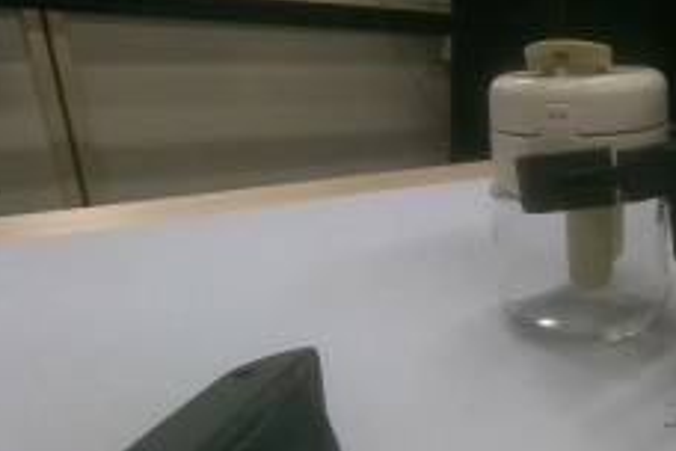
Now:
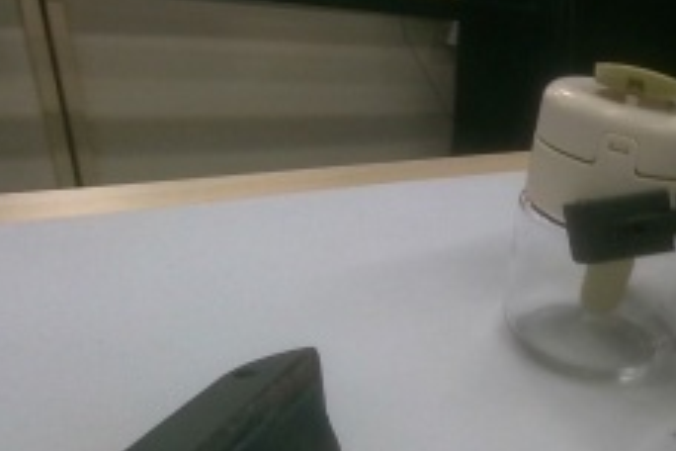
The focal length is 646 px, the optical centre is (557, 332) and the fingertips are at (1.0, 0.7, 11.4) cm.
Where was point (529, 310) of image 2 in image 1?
[525, 296]
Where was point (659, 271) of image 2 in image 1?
[641, 248]
